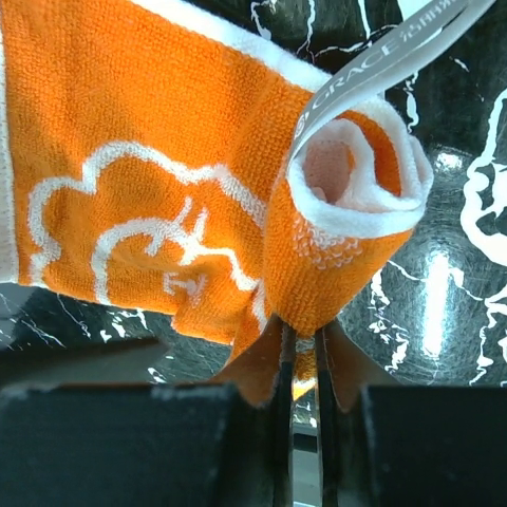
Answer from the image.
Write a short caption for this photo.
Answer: Gripper pinching a partly rolled orange towel
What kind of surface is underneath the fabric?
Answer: The fabric is above a shiny black surface with white, marble-like veins.
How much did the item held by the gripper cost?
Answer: The photo doesn't show what it cost, so I can't tell.
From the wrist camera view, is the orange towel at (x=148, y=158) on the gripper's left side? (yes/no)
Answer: yes
